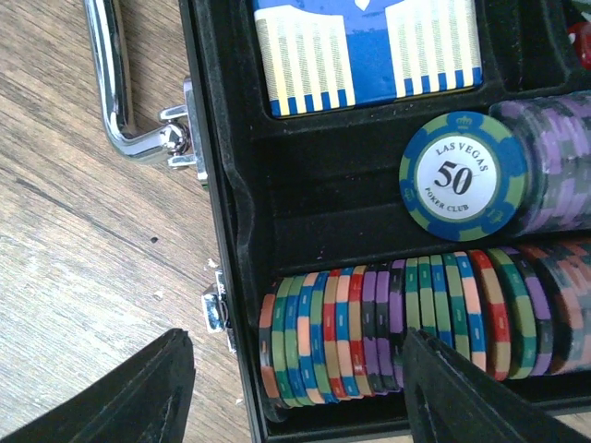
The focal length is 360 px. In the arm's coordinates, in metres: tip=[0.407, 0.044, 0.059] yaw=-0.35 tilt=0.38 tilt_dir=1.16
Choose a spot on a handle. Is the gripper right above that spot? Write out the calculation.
Handle: pixel (149, 148)
Where the gripper would land: (299, 348)
Gap right in the picture ≈ -0.048 m
Gap up in the picture ≈ 0.057 m
Picture right, in the arm's axes = (cos(yaw), sin(yaw)) = (cos(-0.35), sin(-0.35)) = (0.939, -0.343)
Picture up, in the arm's axes = (-sin(yaw), cos(yaw)) = (0.343, 0.939)
Move = gap right × picture right + gap up × picture up = -0.048 × (0.939, -0.343) + 0.057 × (0.343, 0.939) = (-0.026, 0.070) m
Goal = tip + move = (0.407, 0.044) + (-0.026, 0.070) = (0.381, 0.114) m
Length of the move = √((-0.026)² + 0.070²) = 0.075 m
Lined up (within 0.02 m)? 0.075 ≥ 0.02, so no
